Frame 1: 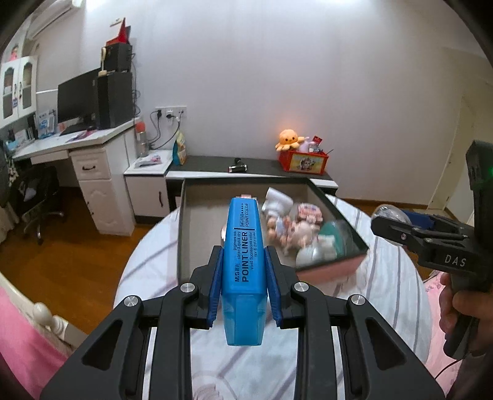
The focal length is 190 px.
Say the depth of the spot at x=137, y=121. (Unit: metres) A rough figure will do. around 1.13 meters
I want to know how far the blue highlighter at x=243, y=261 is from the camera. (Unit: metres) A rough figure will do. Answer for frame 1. around 0.10 meters
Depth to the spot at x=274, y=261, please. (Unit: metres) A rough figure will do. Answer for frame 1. around 0.10 meters
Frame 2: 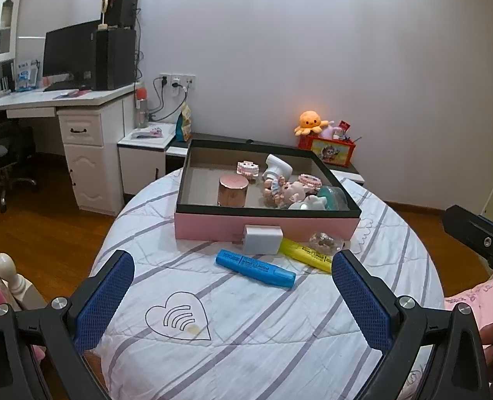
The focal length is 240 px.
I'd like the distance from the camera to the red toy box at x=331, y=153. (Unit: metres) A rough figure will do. around 1.38 meters
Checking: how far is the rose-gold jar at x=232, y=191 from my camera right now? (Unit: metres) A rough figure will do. around 0.35 meters
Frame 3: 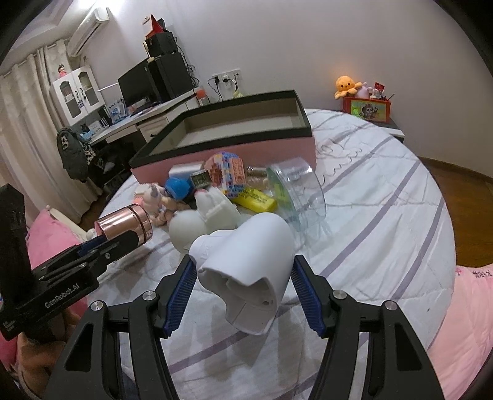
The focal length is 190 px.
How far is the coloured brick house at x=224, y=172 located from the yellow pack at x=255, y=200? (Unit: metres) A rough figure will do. around 0.04 meters
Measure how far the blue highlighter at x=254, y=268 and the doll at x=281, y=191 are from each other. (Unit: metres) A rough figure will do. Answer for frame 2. around 0.16 meters
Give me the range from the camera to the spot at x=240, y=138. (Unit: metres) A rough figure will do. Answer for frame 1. around 1.37 meters
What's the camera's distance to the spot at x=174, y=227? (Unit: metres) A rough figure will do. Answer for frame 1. around 0.33 meters
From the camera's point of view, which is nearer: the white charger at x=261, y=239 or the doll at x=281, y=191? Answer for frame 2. the white charger
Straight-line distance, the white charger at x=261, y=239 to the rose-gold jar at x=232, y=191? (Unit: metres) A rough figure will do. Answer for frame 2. around 0.09 meters
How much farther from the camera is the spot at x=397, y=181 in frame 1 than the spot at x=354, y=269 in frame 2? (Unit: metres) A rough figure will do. 1.57 meters
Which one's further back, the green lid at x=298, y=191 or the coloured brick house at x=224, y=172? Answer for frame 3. the coloured brick house
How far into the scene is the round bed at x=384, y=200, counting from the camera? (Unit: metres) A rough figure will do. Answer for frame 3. around 0.16 meters
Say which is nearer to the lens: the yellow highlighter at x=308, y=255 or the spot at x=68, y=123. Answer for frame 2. the yellow highlighter at x=308, y=255
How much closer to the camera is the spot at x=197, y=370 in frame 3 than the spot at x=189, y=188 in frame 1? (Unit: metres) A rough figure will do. 0.27 meters
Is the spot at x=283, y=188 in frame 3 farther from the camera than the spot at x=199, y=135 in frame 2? nope
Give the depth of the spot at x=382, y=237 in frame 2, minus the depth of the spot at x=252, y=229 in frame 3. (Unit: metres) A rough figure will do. 0.29 meters
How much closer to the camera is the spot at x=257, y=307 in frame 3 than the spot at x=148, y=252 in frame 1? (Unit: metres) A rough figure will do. 0.18 meters
